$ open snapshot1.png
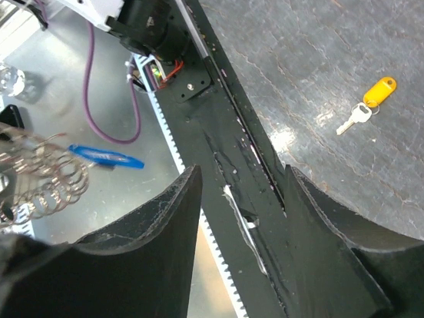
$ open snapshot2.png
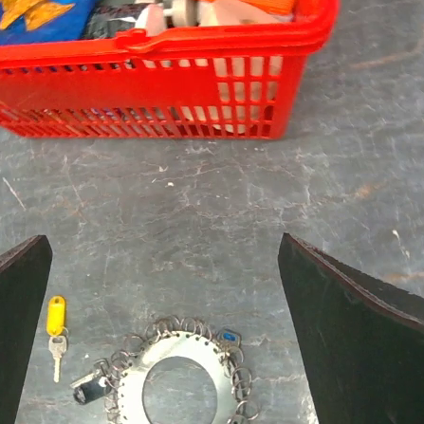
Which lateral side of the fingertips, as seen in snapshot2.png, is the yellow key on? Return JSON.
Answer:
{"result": "left"}
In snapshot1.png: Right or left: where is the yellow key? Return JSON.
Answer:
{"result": "right"}
